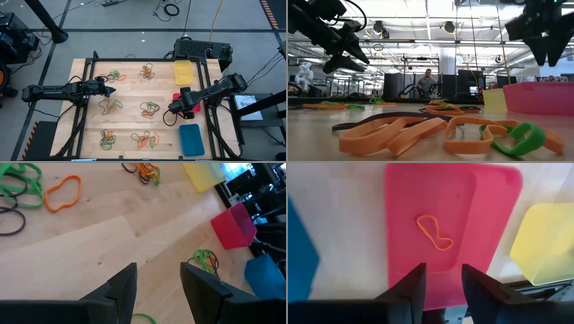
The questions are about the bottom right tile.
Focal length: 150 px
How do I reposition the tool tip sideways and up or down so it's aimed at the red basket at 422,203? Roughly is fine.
Left: 2cm, up: 4cm.
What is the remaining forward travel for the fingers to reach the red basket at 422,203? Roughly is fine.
10cm.
